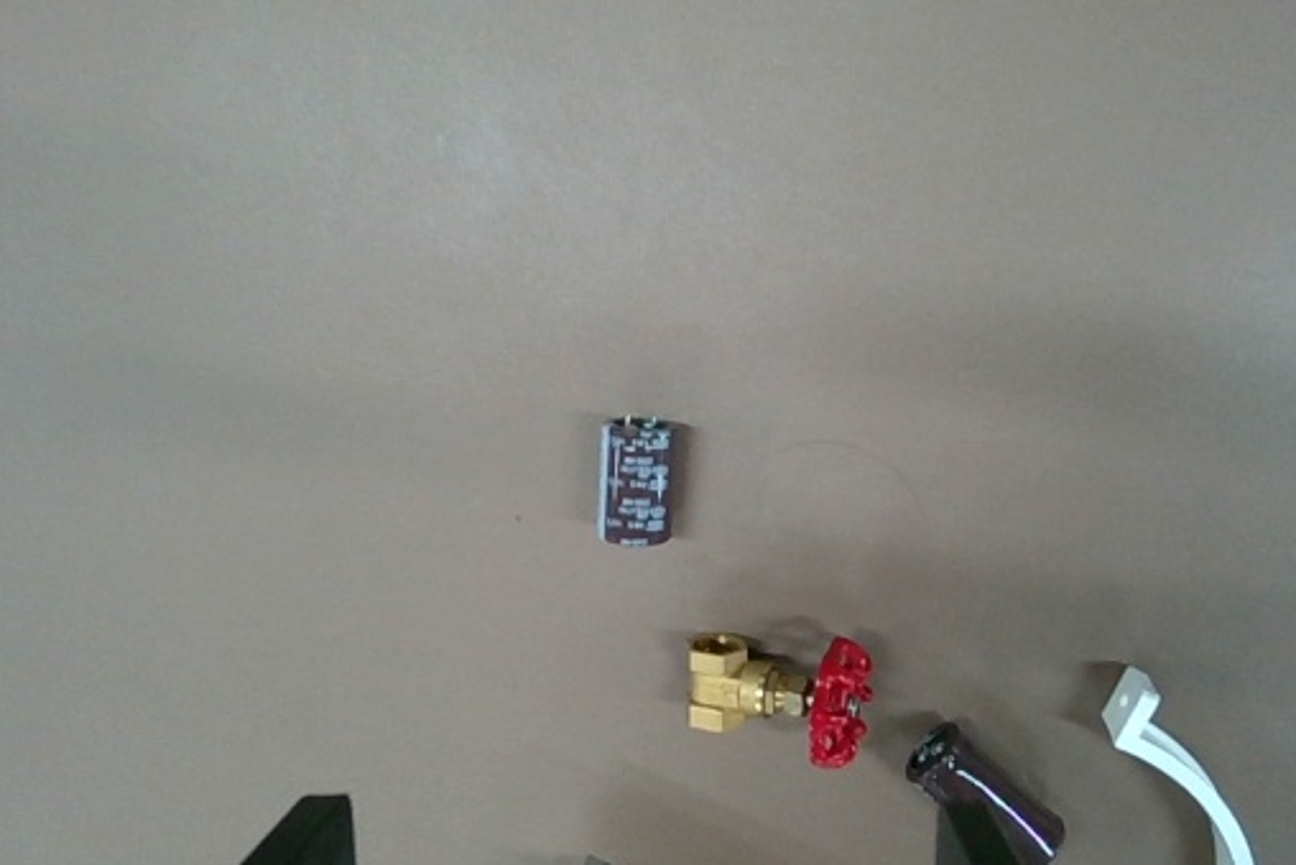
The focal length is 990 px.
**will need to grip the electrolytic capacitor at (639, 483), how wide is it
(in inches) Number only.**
1

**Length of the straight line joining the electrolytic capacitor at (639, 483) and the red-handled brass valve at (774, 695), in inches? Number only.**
4

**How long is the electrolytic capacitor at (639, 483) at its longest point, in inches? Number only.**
2

